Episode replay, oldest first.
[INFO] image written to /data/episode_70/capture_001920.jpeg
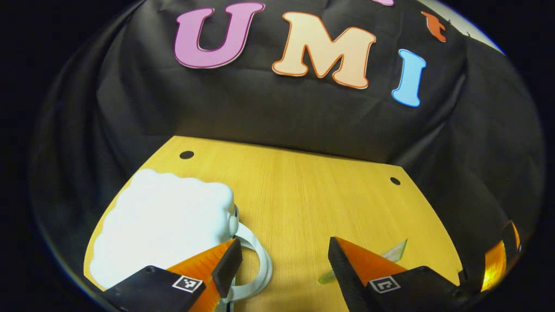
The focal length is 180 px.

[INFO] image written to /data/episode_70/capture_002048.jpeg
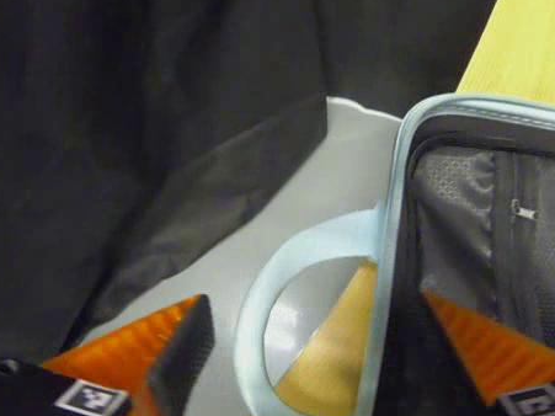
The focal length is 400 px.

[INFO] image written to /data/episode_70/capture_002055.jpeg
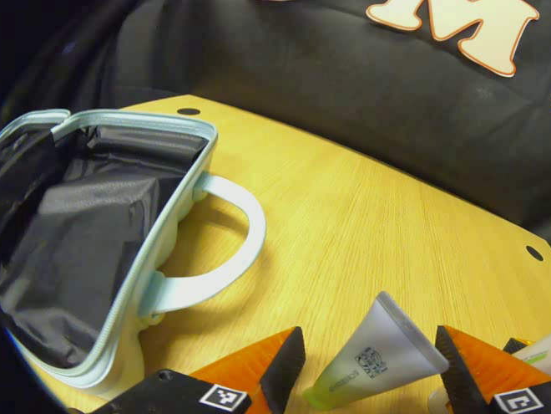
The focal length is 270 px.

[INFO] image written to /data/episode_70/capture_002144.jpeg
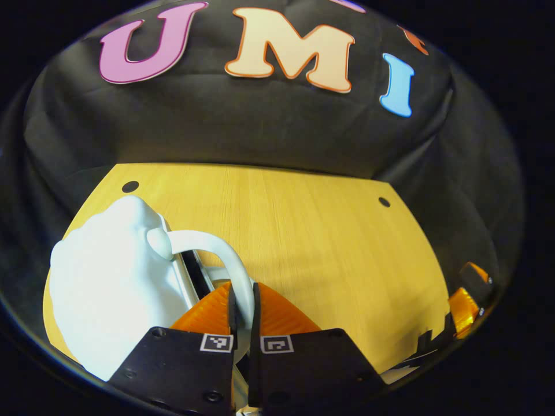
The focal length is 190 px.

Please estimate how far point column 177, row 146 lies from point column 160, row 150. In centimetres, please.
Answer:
Roughly 6.5 cm.
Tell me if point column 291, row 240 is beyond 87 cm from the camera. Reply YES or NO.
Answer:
NO.
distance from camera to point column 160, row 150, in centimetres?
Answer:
44.4 cm, roughly.
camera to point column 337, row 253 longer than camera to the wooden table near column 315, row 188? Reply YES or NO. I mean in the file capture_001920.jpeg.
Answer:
NO.
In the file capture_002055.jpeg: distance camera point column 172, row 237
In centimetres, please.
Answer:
I'd say 19.7 cm.
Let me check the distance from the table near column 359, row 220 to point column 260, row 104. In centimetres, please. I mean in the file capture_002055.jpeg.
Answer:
Somewhere around 42.5 cm.
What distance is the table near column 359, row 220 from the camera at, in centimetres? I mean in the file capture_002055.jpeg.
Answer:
32.4 cm from the camera.
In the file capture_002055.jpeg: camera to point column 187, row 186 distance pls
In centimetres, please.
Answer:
Around 19.7 cm.
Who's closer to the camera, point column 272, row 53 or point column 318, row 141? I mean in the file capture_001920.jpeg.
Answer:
Looks like point column 272, row 53.
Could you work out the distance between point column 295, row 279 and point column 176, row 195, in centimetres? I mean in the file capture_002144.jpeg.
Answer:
Around 36.1 cm.
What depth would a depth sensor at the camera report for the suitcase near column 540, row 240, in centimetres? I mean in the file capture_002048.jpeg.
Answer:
Estimated at 18.7 cm.
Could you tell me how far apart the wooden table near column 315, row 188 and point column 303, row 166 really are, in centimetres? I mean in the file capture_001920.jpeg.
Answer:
Around 12.3 cm, point to point.
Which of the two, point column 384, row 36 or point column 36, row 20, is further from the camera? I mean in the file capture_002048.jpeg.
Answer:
My answer is point column 384, row 36.
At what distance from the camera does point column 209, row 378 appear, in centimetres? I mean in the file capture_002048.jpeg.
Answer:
Looks like 84.9 cm.
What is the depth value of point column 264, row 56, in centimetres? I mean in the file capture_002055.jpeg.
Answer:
52.5 cm, roughly.
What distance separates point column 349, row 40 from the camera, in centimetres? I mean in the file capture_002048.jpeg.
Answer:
I'd say 77.7 cm.
